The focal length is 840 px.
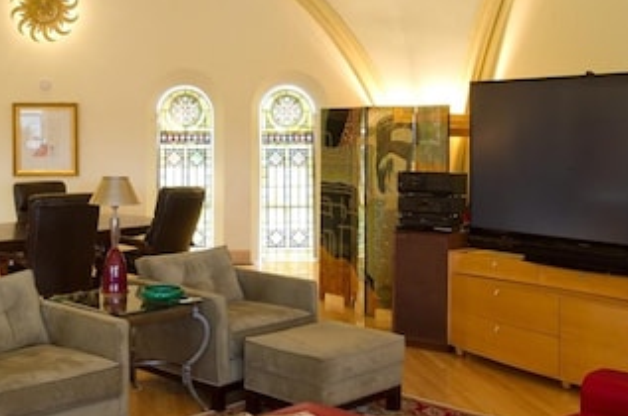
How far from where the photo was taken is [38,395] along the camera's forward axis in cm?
359

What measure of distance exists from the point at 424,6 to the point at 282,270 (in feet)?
10.8

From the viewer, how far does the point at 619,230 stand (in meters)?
5.19

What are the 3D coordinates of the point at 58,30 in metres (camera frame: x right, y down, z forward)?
(-2.89, -2.01, 9.12)

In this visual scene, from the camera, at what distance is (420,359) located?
5898mm

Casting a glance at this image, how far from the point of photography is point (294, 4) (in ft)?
30.7

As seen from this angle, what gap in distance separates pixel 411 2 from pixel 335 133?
1507mm

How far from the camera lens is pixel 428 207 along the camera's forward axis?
622cm

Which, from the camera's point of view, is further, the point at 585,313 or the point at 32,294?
the point at 585,313

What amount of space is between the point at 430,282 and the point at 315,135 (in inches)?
159

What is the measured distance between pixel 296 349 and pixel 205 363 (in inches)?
22.6

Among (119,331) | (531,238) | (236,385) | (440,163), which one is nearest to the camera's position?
(119,331)

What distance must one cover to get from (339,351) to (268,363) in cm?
39

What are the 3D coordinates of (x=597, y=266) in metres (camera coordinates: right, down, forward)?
(1.64, 0.33, 5.24)

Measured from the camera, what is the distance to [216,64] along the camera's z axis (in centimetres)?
944

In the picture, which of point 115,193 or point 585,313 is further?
point 115,193

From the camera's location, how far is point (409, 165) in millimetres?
7281

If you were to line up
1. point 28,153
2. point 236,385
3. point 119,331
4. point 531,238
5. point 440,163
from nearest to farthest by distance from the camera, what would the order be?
1. point 119,331
2. point 236,385
3. point 531,238
4. point 440,163
5. point 28,153

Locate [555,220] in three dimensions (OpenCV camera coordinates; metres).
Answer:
(1.49, 0.07, 5.53)

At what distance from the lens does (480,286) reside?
5.80 meters

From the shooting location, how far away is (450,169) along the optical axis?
8.17m

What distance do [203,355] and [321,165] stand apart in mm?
3420
